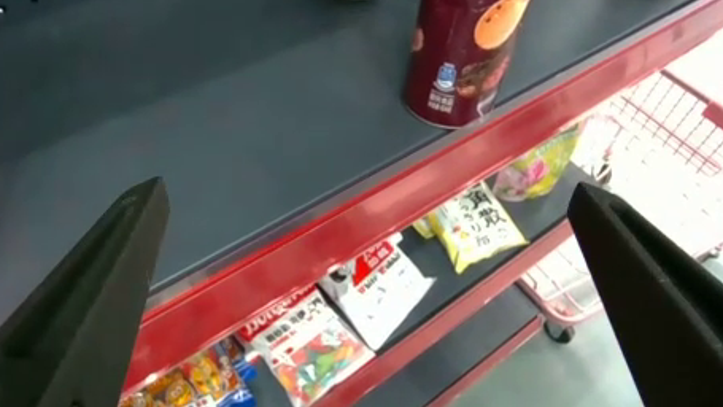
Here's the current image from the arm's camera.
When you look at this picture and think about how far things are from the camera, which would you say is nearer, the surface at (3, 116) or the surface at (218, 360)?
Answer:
surface at (3, 116)
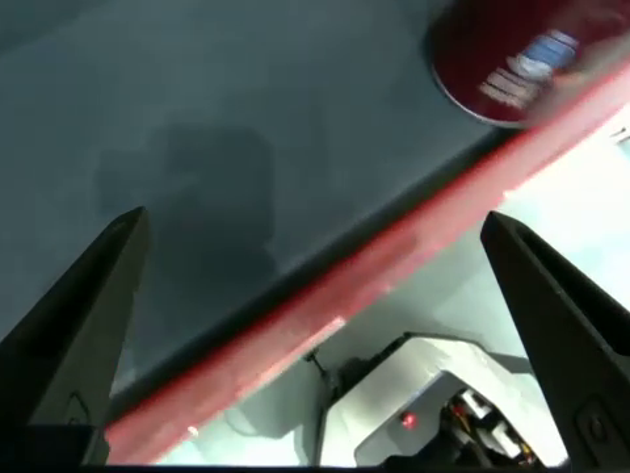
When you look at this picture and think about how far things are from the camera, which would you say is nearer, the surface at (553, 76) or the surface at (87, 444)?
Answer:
surface at (87, 444)
